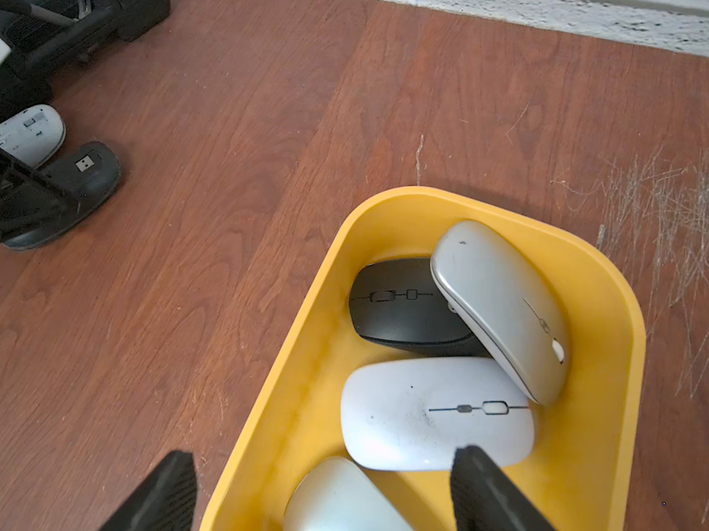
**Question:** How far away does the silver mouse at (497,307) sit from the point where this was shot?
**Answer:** About 211 mm

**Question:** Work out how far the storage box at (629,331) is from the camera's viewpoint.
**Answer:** About 192 mm

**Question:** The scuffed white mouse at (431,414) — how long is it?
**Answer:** About 110 mm

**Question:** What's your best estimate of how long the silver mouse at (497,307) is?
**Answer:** About 102 mm

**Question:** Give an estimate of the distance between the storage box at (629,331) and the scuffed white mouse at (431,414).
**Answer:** About 108 mm

